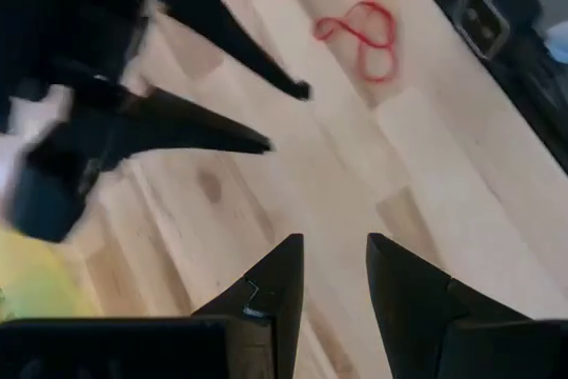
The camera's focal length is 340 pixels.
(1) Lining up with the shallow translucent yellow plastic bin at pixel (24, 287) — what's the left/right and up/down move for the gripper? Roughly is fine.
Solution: Left 254mm and down 118mm
